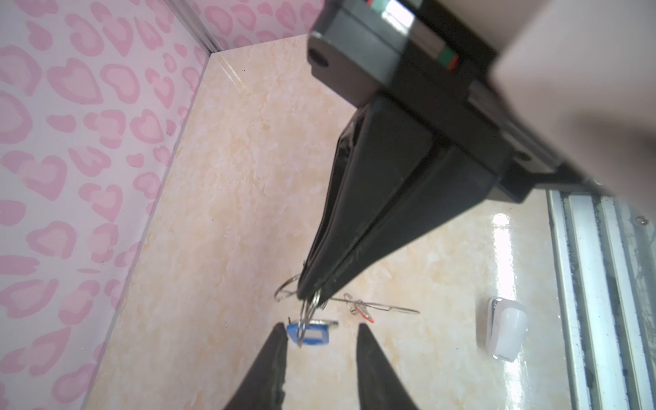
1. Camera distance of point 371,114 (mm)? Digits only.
68
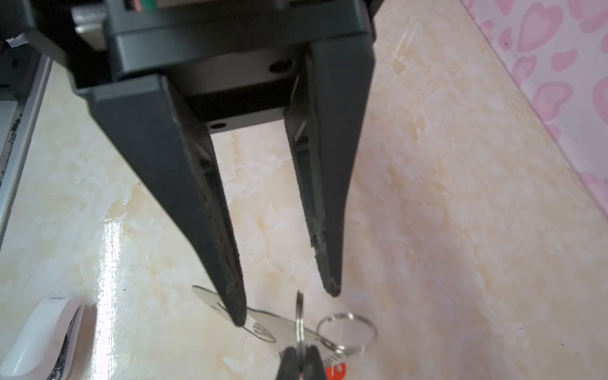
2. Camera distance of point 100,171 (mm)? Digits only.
293
